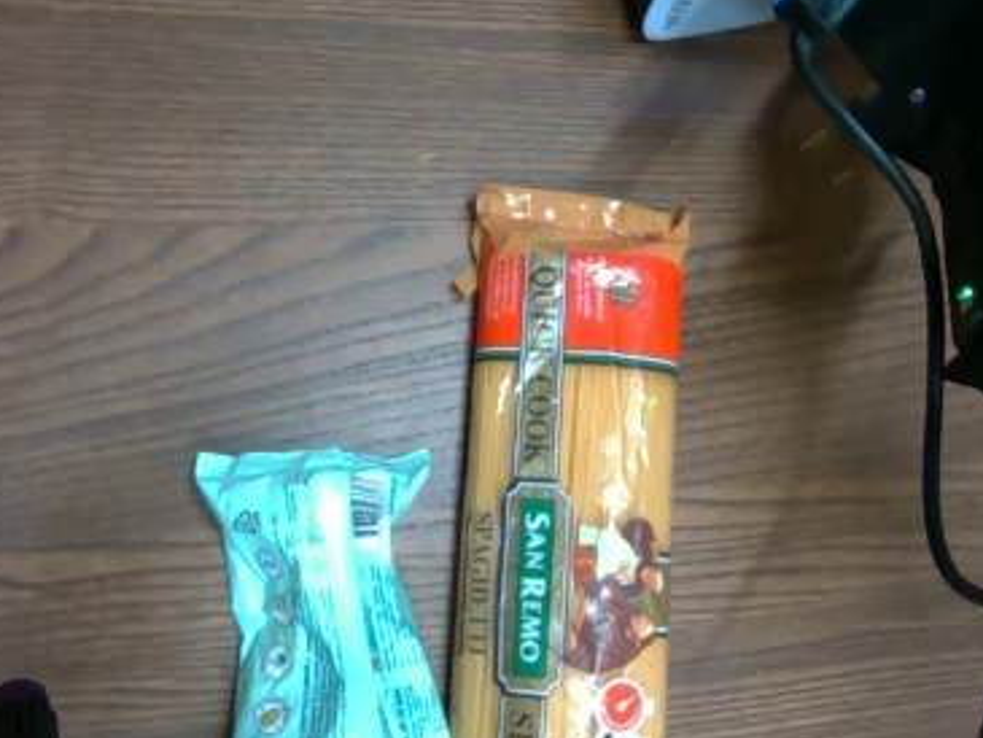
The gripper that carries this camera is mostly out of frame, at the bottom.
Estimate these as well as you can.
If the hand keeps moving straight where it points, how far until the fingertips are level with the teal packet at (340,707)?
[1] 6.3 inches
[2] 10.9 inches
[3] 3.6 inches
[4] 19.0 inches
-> [1] 6.3 inches
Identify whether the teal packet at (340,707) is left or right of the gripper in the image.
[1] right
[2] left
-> [2] left
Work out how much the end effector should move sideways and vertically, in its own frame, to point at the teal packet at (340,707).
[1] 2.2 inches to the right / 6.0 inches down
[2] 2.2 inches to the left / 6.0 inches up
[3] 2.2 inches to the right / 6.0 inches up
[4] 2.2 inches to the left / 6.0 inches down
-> [4] 2.2 inches to the left / 6.0 inches down
